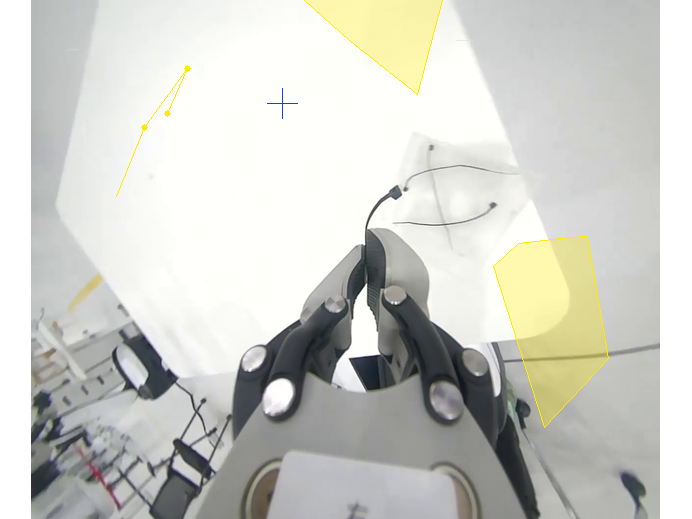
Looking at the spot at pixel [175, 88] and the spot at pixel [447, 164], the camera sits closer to the spot at pixel [447, 164].
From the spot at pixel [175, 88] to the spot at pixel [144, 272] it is 43.5 cm.
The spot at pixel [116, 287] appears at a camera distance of 60.8 cm.
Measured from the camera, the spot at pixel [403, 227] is 23.0 cm away.
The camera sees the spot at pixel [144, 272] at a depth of 50.5 cm.
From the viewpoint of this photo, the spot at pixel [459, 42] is 16.3 cm away.
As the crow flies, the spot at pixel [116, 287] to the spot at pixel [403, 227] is 83.3 cm.
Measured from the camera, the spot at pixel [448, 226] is 21.1 cm away.
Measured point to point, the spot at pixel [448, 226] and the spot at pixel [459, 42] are 14.2 cm apart.
